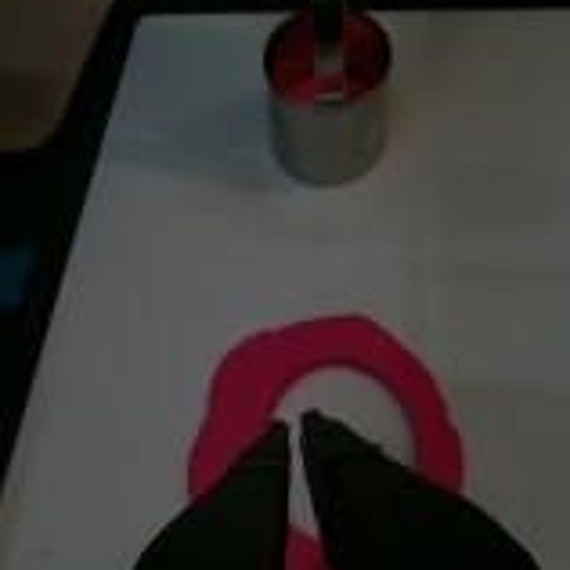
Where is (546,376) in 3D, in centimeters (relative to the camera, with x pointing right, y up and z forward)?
(10.9, -2.9, 23.1)

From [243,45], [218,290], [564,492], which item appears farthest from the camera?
[243,45]

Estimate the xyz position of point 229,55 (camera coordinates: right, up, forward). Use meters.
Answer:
(-0.034, 0.104, 0.354)

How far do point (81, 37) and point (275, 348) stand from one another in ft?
0.752

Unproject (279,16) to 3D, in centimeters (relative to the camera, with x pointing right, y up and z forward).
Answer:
(-0.3, 12.8, 37.0)

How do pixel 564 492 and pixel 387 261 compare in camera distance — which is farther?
pixel 387 261

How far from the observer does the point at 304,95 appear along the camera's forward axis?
30.9cm

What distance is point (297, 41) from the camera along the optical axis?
303 millimetres

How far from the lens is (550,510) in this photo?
8.02 inches

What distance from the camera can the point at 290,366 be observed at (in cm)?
24.1

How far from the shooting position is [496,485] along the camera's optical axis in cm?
21.0

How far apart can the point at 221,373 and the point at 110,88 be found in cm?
17.7

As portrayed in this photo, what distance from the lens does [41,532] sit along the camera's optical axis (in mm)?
213

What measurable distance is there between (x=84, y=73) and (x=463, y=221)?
23.8 cm

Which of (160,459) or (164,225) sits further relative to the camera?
(164,225)

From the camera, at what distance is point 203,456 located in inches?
8.76

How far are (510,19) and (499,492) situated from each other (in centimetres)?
23.6

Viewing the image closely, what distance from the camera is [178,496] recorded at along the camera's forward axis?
217 mm

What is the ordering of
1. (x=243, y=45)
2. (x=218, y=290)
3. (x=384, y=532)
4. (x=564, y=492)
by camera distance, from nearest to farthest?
(x=384, y=532) < (x=564, y=492) < (x=218, y=290) < (x=243, y=45)

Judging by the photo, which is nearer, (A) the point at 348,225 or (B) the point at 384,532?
(B) the point at 384,532

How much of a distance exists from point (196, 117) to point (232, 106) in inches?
0.83

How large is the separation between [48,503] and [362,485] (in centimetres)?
16.5

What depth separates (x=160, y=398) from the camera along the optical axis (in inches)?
9.41
